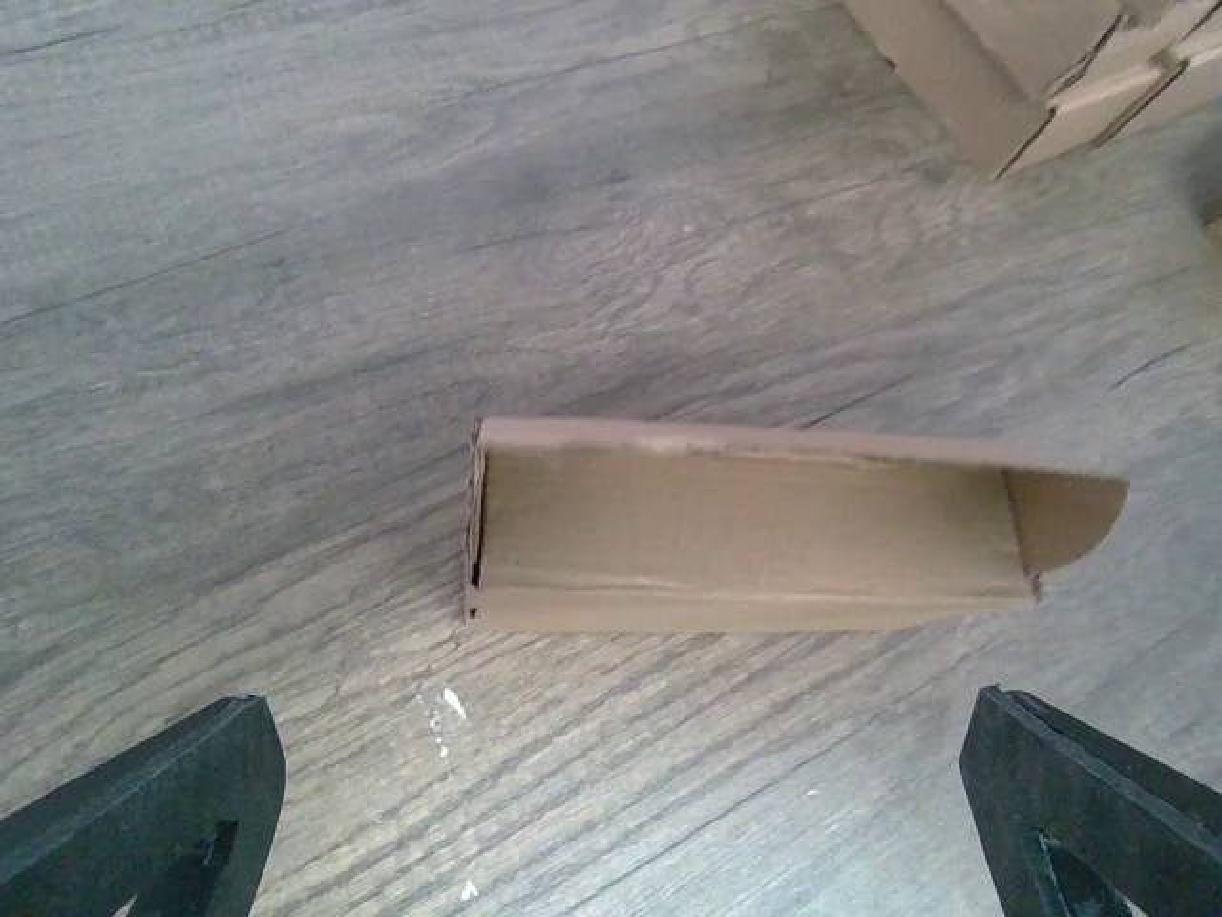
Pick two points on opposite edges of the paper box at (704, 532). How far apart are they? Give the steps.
True size ~ 18.9 cm
Edges: (467, 522), (1093, 549)
Size in pixels = sqrt((1093 - 467)**2 + (549 - 522)**2) = 627 px
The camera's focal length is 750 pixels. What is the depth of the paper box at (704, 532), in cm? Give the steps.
Distance from the camera = focal length * true size / size in pixels = 750 * 18.9 / 627 = 22.6 cm
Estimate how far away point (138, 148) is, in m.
0.333
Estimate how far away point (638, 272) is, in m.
0.363
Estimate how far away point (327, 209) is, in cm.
34.1
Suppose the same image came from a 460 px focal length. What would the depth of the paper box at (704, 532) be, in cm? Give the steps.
Distance from the camera = focal length * true size / size in pixels = 460 * 18.9 / 627 = 13.9 cm
